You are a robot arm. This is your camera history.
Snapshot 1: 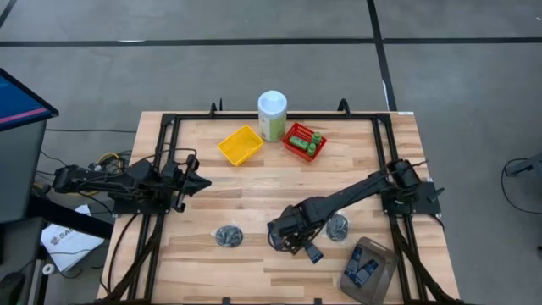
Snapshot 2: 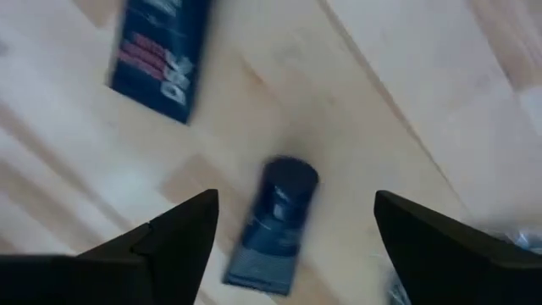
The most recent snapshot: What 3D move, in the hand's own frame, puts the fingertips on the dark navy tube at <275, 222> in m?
Left 0.008 m, down 0.023 m, forward 0.020 m.
